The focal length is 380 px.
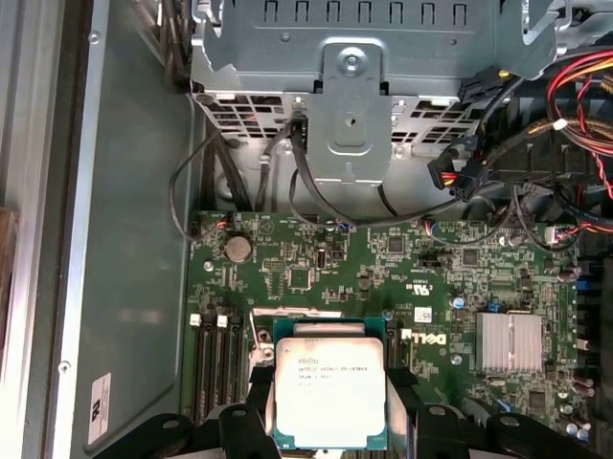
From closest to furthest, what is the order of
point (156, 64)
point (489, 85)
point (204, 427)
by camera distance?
point (204, 427)
point (489, 85)
point (156, 64)

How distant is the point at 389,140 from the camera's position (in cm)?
22.0

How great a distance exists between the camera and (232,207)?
319mm

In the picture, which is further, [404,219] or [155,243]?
[404,219]

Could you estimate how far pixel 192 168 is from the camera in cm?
30.4

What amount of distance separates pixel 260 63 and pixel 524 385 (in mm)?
298

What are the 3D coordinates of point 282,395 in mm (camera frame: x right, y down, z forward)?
(-9, 61, 143)

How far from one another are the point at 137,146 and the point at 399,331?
221mm

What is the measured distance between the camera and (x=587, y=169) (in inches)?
8.73

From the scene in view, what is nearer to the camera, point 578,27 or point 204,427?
point 204,427

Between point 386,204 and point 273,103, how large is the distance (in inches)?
4.78

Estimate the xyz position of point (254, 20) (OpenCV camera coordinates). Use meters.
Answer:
(-0.032, -0.130, 0.229)

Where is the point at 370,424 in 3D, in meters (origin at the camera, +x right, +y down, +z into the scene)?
(0.024, 0.072, 0.143)

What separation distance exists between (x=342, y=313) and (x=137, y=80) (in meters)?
0.209

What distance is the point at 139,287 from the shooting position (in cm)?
22.5

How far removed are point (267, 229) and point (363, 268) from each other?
3.20 inches

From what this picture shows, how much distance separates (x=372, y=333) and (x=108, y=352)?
0.445ft

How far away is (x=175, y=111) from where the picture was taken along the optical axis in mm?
268

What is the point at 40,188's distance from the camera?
33.1 cm

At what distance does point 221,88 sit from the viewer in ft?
0.751

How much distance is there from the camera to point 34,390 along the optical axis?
147 mm

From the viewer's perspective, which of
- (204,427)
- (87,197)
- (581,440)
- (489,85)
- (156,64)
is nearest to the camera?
(204,427)
